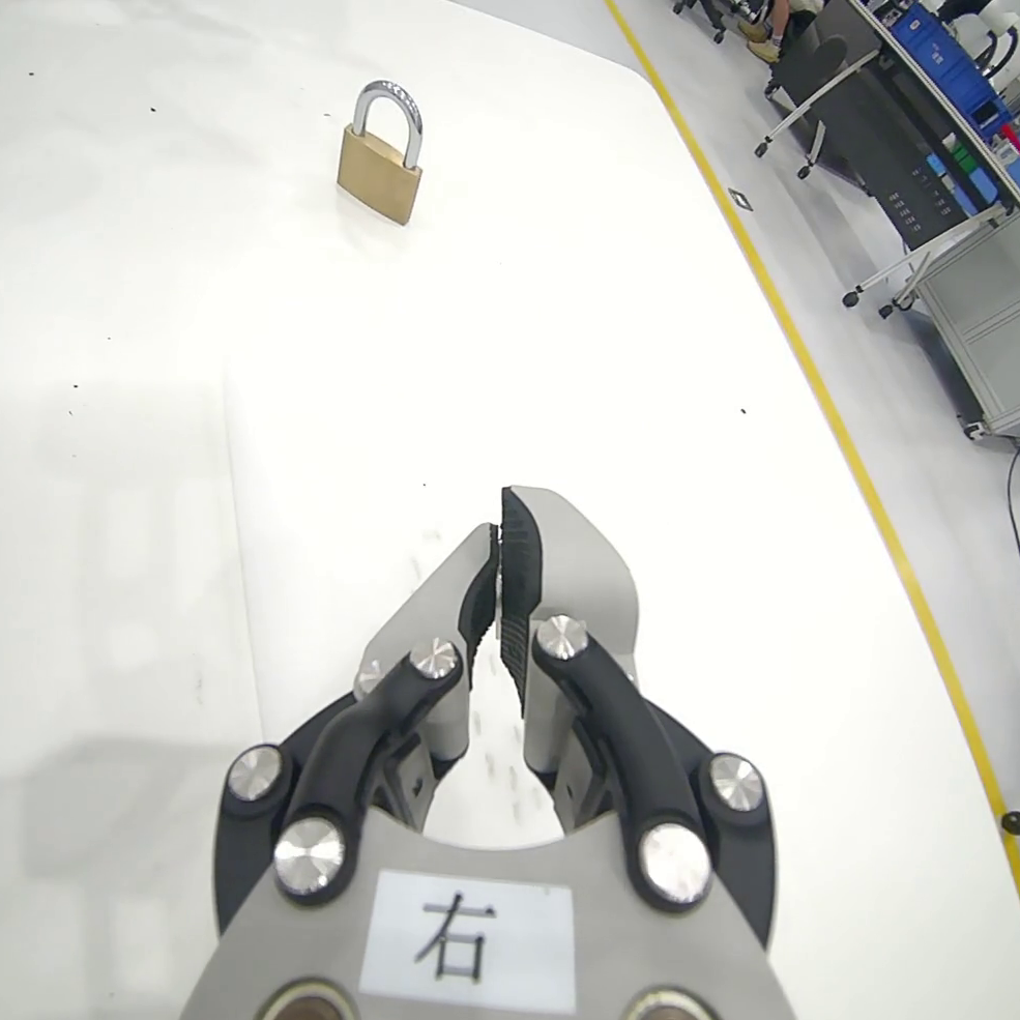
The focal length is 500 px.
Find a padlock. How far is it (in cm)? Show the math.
Pixel: (379, 169)
Opposite edges: (369, 206), (399, 85)
Apparent span = √((399 - 369)² + (206 - 85)²) = 125 px
True span ≈ 6.0 cm
Depth = focal length · true span / apparent span = 500 · 6.0 / 125 = 24.0 cm
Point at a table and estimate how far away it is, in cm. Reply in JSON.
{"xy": [63, 257], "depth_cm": 20.2}
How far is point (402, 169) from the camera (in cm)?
25.7
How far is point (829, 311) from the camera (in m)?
2.242
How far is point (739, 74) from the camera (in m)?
3.133
